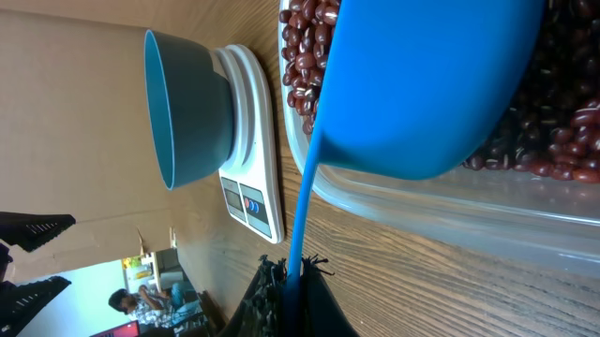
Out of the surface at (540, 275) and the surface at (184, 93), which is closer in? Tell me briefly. That's the surface at (540, 275).
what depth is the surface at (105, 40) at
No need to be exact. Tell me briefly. About 942 mm.
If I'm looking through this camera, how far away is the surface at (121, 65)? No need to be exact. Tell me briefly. I'd say 965 mm.
